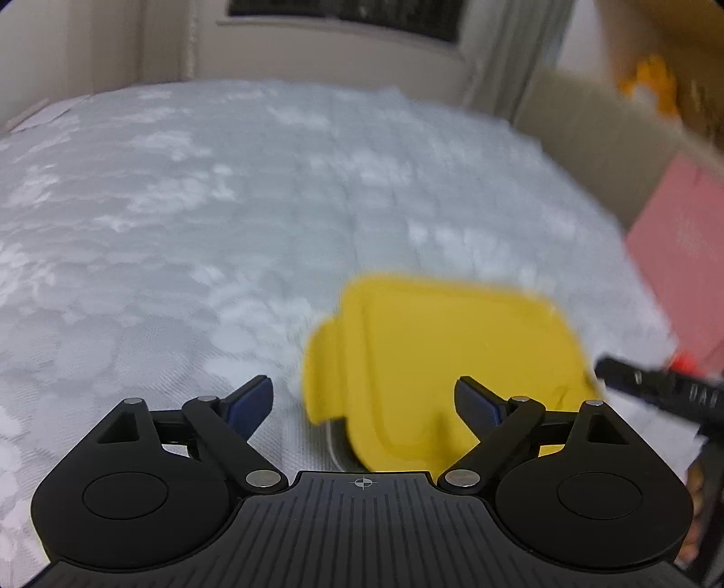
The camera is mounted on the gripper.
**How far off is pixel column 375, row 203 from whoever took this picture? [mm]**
It's 447mm away.

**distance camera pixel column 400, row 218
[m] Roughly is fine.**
Looks like 0.43m.

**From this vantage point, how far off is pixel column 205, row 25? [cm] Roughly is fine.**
I'd say 127cm.

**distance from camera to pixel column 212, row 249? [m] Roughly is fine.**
Approximately 0.33m.

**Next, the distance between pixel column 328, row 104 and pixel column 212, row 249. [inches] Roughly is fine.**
Estimated: 26in.

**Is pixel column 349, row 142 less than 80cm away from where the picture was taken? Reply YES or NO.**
YES

